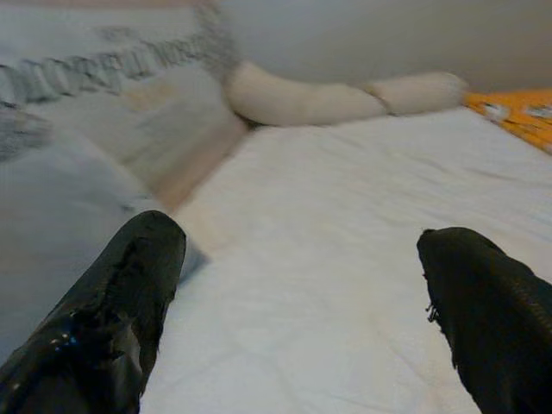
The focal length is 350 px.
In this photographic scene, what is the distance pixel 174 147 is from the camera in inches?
29.79

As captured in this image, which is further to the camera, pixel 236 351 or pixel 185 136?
pixel 185 136

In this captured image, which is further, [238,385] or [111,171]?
[111,171]

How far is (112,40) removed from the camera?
649 mm

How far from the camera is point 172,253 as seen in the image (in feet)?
0.31

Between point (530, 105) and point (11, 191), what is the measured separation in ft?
3.73

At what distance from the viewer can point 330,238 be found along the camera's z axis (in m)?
0.52

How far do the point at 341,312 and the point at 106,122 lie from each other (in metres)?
0.48

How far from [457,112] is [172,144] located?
771 mm

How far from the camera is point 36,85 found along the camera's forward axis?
0.49m

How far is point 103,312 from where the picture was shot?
6.0 centimetres

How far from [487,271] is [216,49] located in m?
1.11

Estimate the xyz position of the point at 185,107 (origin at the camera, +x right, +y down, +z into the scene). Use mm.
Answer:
(-216, -226, 826)

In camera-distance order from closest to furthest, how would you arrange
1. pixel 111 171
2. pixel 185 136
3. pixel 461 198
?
pixel 111 171 → pixel 461 198 → pixel 185 136

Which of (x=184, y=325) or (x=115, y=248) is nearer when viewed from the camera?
(x=115, y=248)

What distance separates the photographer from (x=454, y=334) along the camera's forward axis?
82 millimetres

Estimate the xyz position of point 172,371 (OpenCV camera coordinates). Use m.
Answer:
(-0.103, 0.166, 0.343)

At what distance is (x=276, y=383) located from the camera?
1.048ft

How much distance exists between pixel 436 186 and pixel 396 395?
16.87 inches

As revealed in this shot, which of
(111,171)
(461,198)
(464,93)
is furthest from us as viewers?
(464,93)

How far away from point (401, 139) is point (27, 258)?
79.5 cm

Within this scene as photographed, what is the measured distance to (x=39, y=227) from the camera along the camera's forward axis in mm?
322

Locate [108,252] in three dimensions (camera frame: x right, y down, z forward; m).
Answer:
(-0.036, 0.010, 0.074)
